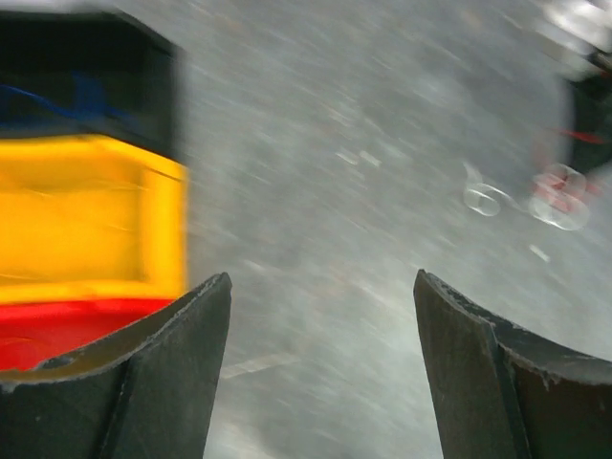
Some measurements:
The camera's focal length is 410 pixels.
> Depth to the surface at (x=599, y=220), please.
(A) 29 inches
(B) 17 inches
B
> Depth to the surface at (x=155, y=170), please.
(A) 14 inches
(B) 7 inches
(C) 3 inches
A
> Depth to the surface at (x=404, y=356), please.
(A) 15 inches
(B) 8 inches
A
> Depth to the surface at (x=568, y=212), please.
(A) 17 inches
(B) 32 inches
A
